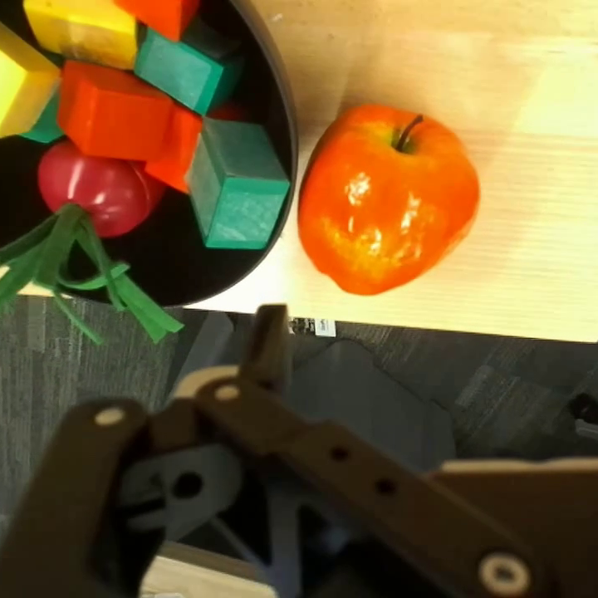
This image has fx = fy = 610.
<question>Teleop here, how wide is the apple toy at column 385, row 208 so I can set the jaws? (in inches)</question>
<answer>~3.3 in.</answer>
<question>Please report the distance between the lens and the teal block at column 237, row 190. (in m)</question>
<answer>~0.262 m.</answer>
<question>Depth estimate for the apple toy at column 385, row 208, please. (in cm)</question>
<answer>~27.5 cm.</answer>
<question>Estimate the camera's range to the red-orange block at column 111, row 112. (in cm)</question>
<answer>~26.9 cm.</answer>
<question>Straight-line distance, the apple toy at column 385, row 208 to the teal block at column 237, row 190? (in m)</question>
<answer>~0.066 m.</answer>
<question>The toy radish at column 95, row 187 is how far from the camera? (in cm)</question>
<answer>~29.2 cm.</answer>
